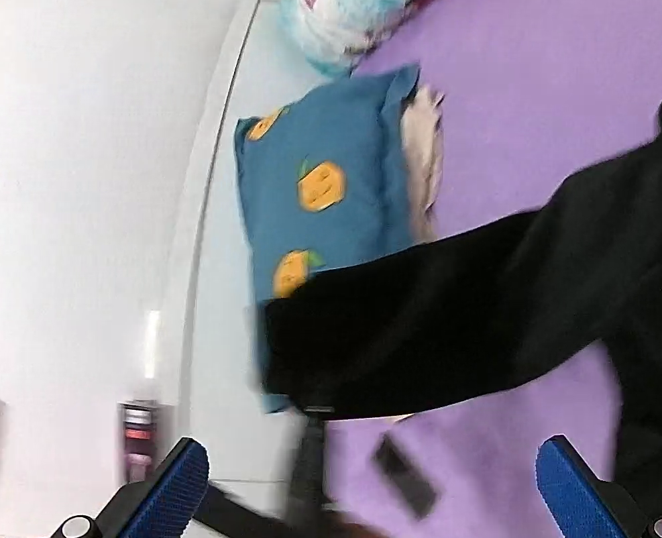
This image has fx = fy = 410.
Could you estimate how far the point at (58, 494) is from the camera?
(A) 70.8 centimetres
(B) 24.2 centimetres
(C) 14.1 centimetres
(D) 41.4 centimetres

A

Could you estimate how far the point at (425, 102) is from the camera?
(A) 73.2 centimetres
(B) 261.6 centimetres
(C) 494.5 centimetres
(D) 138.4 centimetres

A

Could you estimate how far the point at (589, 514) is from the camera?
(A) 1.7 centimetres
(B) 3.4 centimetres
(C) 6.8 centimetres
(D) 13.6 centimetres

C

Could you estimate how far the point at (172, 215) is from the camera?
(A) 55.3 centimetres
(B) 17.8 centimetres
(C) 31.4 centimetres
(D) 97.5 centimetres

D

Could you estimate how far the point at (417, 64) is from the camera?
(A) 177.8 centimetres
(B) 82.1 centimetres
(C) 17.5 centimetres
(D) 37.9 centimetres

B

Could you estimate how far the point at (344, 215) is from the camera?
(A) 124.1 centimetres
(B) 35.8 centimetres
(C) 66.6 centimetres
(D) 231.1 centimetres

C

